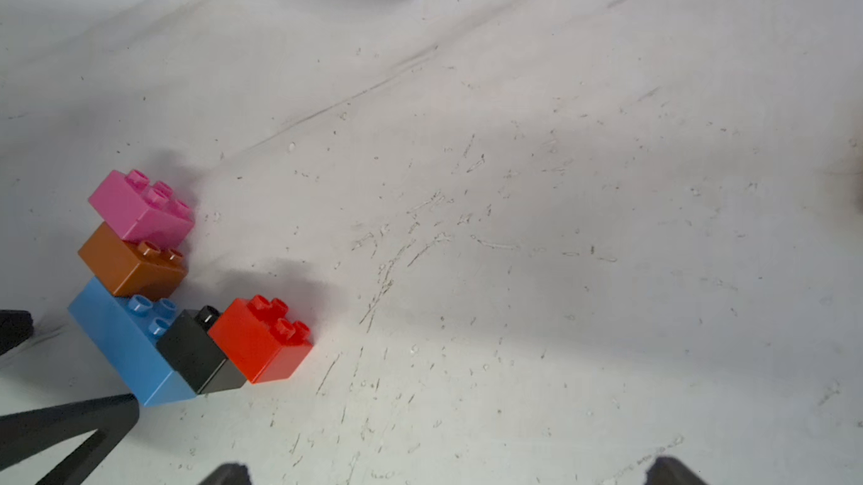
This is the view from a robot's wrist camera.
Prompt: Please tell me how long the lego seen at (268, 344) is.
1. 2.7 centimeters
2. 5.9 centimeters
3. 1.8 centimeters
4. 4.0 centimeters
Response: 4

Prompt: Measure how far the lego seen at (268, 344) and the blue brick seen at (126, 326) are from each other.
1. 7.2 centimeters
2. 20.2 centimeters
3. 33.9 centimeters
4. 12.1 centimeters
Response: 1

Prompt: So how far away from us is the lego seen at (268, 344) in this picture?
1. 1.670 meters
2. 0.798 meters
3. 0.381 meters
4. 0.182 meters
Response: 4

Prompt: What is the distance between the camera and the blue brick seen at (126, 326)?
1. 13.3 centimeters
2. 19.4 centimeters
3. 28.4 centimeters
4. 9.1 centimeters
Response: 2

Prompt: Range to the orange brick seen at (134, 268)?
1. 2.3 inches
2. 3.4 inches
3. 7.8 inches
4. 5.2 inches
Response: 3

